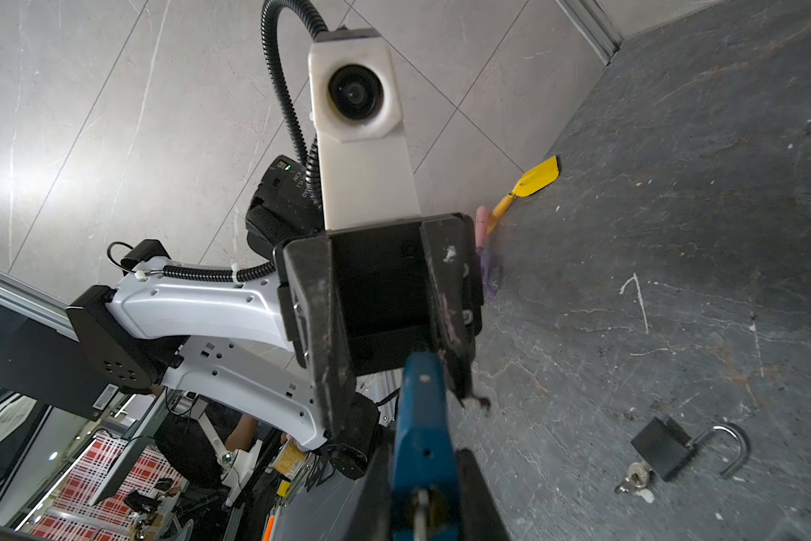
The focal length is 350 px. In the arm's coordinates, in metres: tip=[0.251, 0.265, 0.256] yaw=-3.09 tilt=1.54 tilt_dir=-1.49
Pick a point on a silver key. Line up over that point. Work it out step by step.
Silver key: at (421, 520)
Where the gripper would land: (420, 464)
Offset right in the picture ≈ 0.015 m
Offset up in the picture ≈ -0.023 m
Picture right, in the arm's axes = (cos(yaw), sin(yaw)) = (cos(-3.09), sin(-3.09)) = (-0.999, -0.052)
Picture up, in the arm's axes = (-sin(yaw), cos(yaw)) = (0.052, -0.999)
Move = offset right × picture right + offset up × picture up = 0.015 × (-0.999, -0.052) + (-0.023) × (0.052, -0.999) = (-0.016, 0.022) m
Goal = tip + move = (0.251, 0.265) + (-0.016, 0.022) = (0.235, 0.287) m
Length of the move = √((-0.016)² + 0.022²) = 0.027 m
Lined up to begin with (within 0.02 m)? 0.027 ≥ 0.02, so no
